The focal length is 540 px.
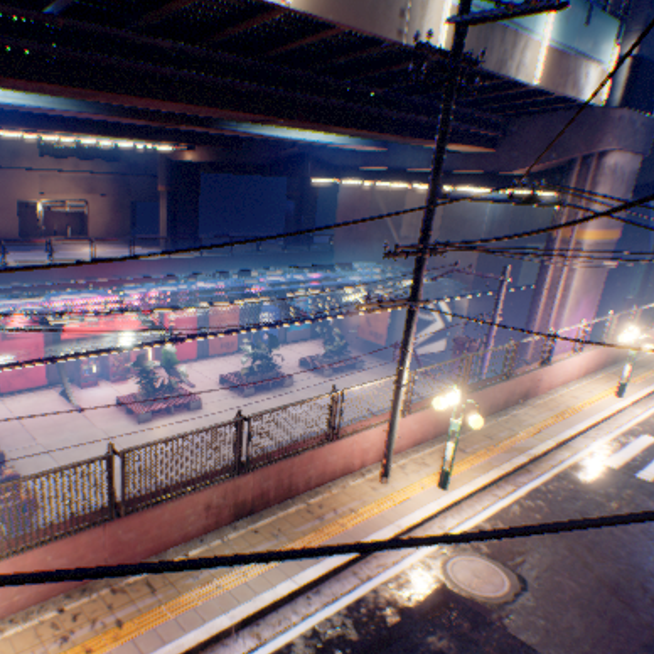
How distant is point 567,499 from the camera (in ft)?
42.7

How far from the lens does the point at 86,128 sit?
90.0ft

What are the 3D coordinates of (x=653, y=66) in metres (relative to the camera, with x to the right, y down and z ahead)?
(11.27, -9.05, 22.29)

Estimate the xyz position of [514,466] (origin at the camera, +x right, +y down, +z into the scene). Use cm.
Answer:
(452, 350, 1388)

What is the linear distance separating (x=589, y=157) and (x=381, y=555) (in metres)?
18.3

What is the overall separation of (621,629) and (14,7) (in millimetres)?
15291

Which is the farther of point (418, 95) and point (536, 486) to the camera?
point (418, 95)

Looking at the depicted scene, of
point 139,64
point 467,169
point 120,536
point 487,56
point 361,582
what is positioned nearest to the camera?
point 120,536

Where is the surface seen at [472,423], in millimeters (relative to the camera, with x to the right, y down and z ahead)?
(2897, 2046, 11494)

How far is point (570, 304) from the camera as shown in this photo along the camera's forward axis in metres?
23.6

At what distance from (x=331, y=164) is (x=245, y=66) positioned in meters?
16.3

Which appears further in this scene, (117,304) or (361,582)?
(117,304)

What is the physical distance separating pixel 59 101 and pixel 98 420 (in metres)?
15.9

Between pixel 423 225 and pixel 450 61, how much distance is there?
106 inches

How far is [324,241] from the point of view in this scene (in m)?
64.0

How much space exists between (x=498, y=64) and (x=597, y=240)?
31.7 ft

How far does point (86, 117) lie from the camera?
58.5ft

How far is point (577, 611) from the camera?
937 centimetres

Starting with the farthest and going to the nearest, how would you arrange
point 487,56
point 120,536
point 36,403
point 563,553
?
1. point 36,403
2. point 487,56
3. point 563,553
4. point 120,536

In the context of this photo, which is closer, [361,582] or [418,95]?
[361,582]

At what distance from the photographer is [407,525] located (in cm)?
1073

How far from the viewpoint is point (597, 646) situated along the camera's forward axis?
8.65m

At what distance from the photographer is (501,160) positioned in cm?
2405
